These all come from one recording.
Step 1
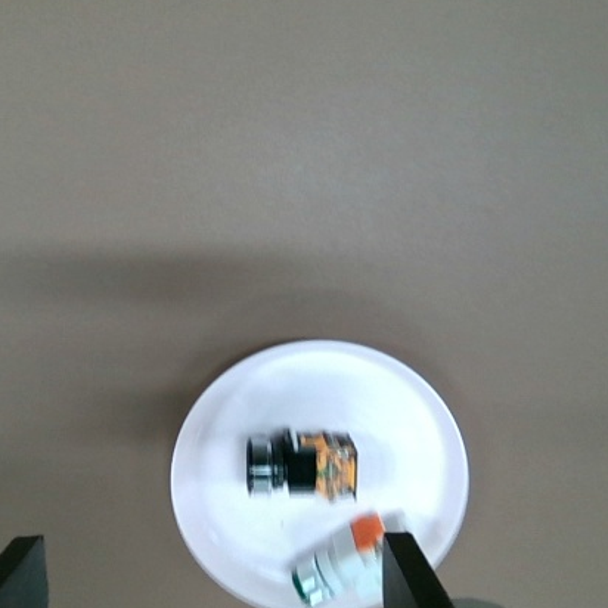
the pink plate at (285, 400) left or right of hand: right
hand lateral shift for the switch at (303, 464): right: 4.3cm
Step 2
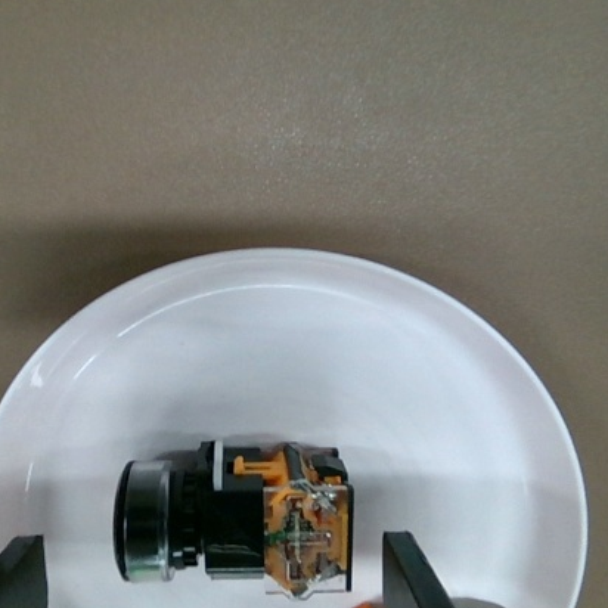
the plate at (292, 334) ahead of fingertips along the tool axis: 1.3cm
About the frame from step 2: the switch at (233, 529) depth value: 15.8cm
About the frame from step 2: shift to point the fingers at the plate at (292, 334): right: 2.3cm; up: 5.9cm
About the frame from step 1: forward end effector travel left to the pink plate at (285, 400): 19.6cm
